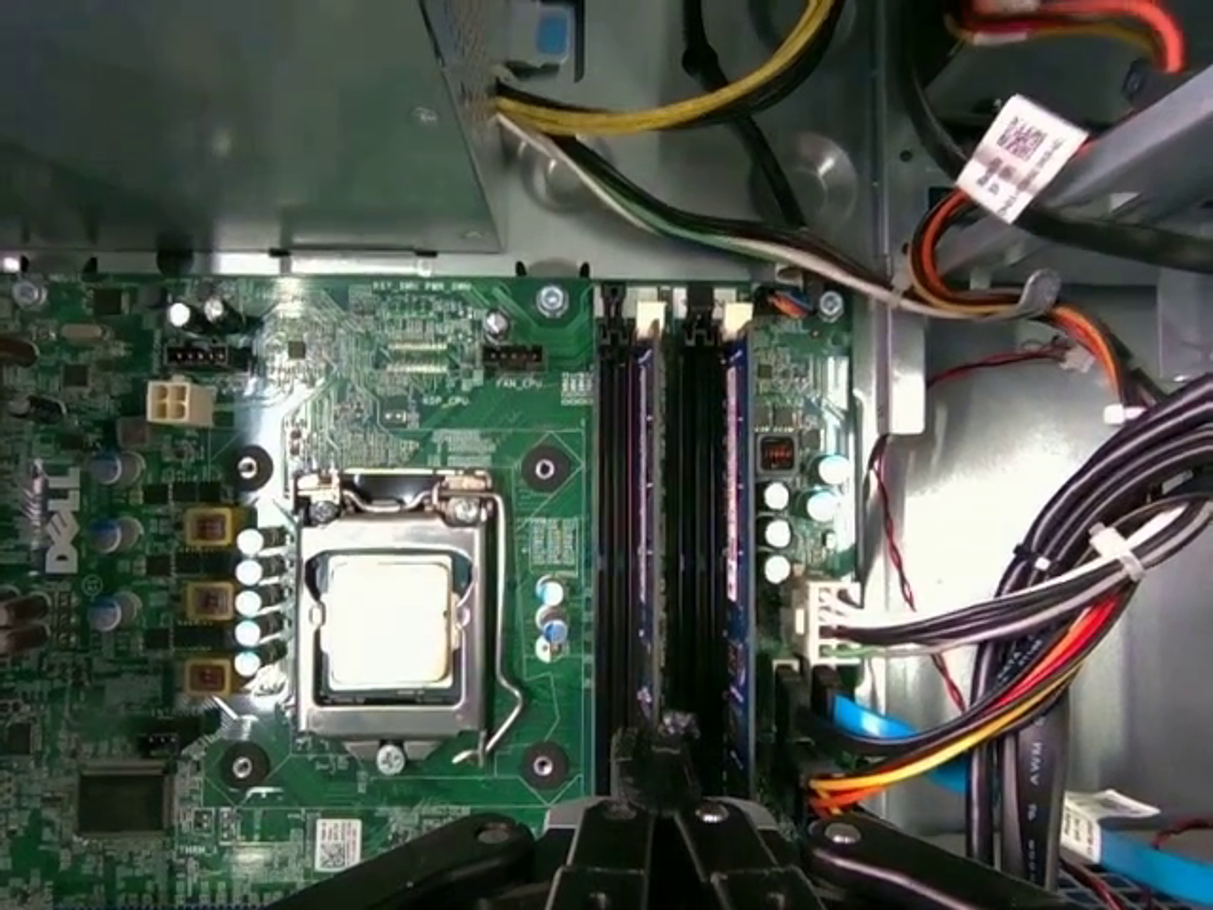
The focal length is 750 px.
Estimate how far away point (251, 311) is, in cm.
19.2
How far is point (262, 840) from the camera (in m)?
0.187
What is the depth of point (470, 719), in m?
0.186
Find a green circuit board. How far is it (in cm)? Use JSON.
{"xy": [408, 397], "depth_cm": 19.3}
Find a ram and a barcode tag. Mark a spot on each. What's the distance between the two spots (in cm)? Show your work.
Ram: pixel (641, 512), depth ≈ 18.9 cm
Barcode tag: pixel (1020, 150), depth ≈ 12.4 cm
Difference across the image ≈ 8.8 cm
Depth difference = 18.9 − 12.4 = 6.5 cm
Straight-line distance = √(difference across the image² + depth difference²) = √(8.8² + 6.5²) = 10.9 cm
